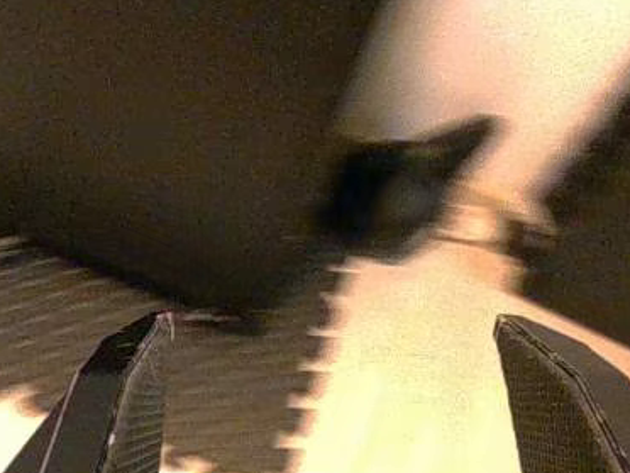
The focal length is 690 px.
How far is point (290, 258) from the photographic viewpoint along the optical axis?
2.515 feet

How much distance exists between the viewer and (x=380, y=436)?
2.981 feet

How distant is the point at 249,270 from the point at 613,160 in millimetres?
505

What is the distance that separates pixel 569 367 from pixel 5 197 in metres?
0.812

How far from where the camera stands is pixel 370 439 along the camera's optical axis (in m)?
0.904

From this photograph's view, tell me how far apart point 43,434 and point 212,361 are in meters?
0.813

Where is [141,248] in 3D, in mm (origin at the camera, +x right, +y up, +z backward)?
(-205, -14, -805)

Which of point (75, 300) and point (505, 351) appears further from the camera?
point (75, 300)

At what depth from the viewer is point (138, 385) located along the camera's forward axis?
91mm

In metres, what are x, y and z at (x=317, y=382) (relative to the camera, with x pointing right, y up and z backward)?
(0.003, -0.193, -0.912)

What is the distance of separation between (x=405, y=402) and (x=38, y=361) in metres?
0.483

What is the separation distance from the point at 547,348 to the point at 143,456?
0.058 m

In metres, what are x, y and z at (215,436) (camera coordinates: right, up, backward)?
(-0.122, -0.246, -0.841)

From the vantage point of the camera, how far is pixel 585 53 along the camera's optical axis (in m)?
0.894

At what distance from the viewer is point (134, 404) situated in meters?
0.089

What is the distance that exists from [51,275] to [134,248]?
14.6 cm

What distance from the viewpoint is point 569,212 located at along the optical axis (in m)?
0.977

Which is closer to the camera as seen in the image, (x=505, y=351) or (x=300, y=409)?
(x=505, y=351)

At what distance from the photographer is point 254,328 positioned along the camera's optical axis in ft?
2.954

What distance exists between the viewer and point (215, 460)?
32.45 inches
